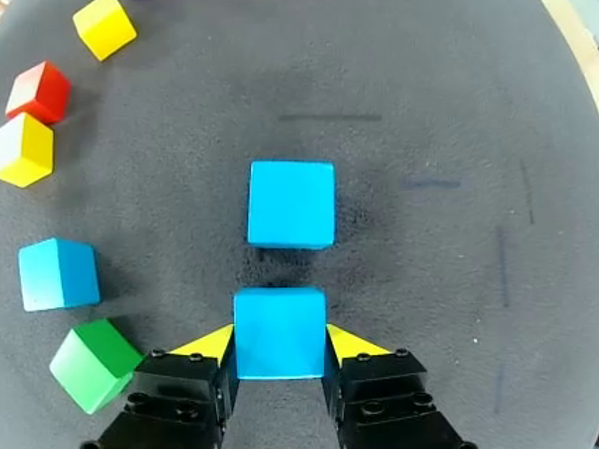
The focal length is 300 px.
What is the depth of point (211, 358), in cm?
7.5
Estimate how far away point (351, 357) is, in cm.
7.7
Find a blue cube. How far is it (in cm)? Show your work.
Location: (279, 333)
Opposite edges: (234, 333), (327, 333)
Apparent size = 327 - 234 = 93 px
True size ≈ 3.0 cm
Distance from the camera = focal length × true size / apparent size = 300 × 3.0 / 93 = 9.7 cm
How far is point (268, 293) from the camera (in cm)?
9.5
